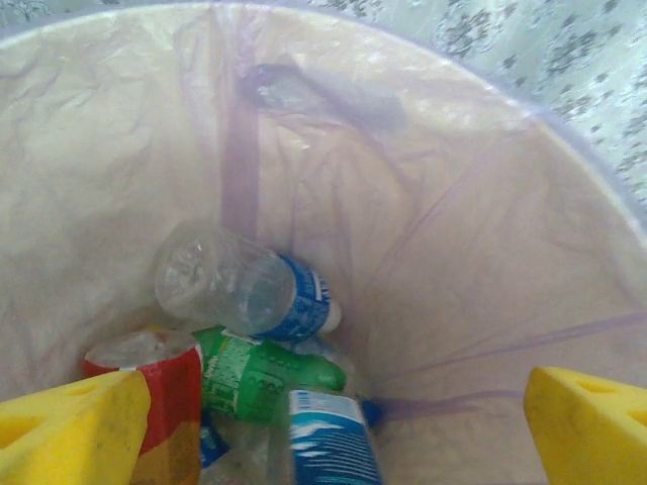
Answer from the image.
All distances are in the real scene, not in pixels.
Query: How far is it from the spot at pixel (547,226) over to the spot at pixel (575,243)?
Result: Best guess: 1.4 cm.
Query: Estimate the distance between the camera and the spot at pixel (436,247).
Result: Roughly 23.3 cm from the viewpoint.
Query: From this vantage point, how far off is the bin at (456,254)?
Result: 22.2 cm, roughly.
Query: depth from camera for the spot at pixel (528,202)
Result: It's roughly 17.8 cm from the lens.
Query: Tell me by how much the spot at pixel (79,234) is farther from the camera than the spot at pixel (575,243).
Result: It's 3.4 cm deeper.
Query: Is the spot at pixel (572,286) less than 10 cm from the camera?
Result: no
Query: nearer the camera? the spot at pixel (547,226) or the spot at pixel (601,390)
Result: I'd say the spot at pixel (601,390).
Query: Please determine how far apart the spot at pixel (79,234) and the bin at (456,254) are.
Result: Best guess: 19.9 cm.
